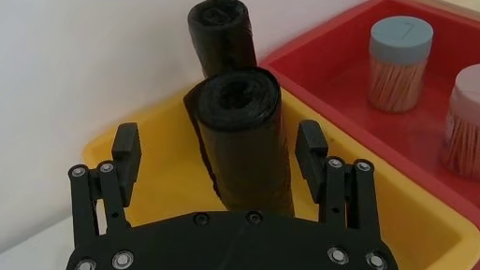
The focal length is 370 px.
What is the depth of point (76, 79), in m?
0.294
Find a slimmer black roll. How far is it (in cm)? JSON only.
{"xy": [223, 36], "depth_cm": 25.1}
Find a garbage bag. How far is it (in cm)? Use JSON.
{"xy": [238, 142], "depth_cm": 17.5}
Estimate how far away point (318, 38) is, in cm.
38.5
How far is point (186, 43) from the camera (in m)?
0.331
